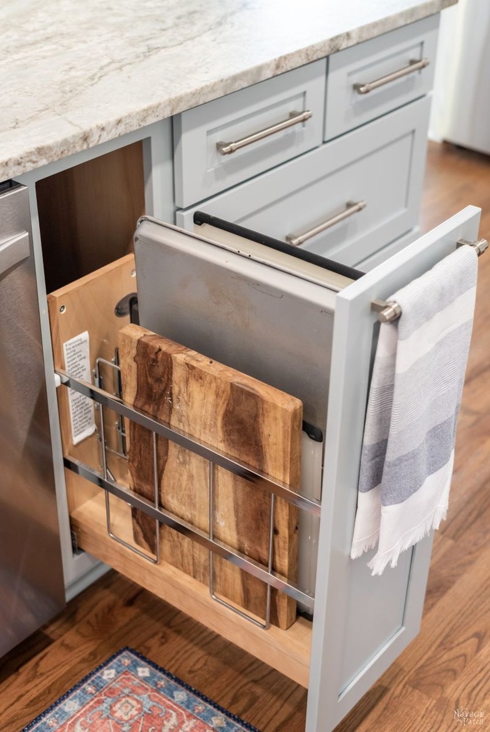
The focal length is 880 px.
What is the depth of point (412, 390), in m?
0.955
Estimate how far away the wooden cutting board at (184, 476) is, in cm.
108.8
